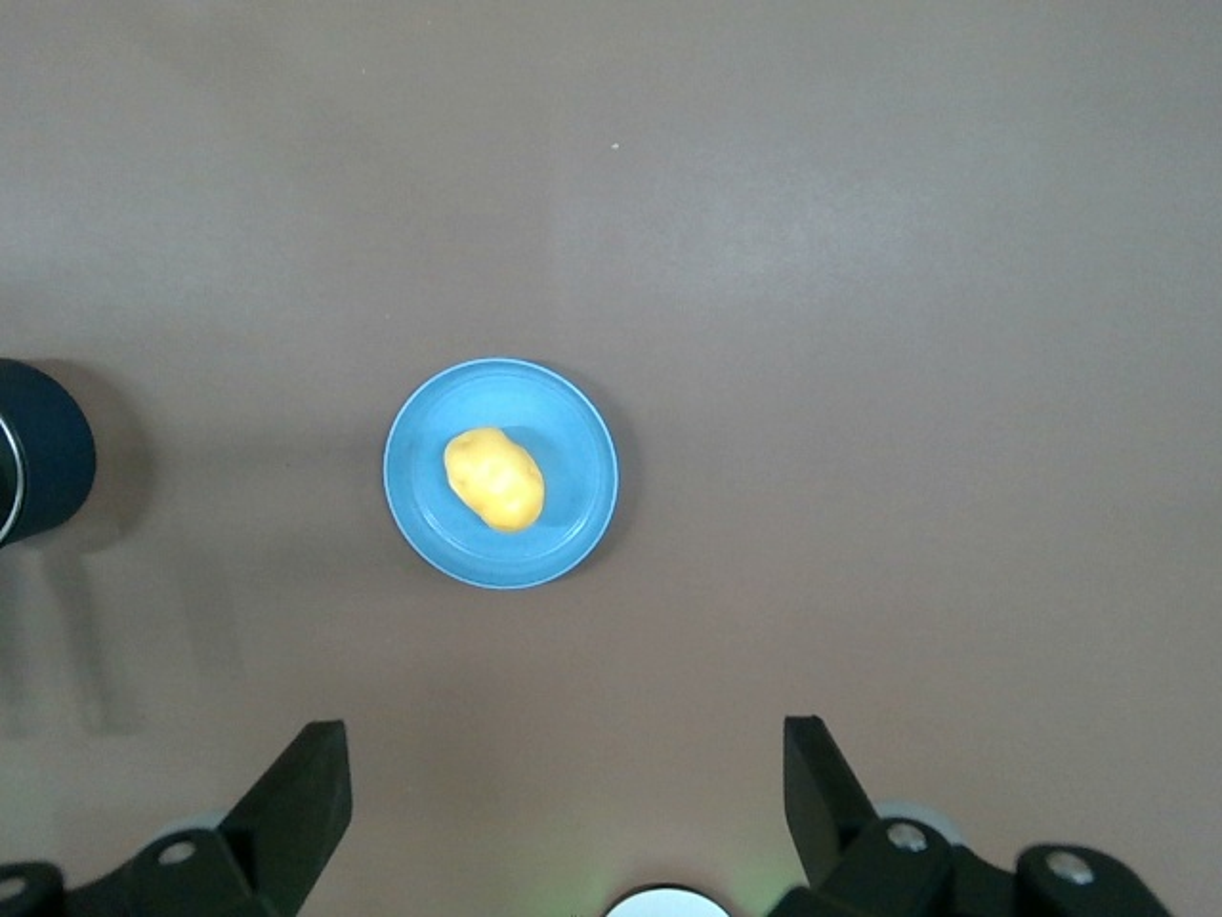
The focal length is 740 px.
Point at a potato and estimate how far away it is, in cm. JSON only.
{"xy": [497, 476], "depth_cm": 57.5}
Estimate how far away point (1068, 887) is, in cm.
9.1
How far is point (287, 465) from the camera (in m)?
0.645
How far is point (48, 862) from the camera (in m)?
0.728
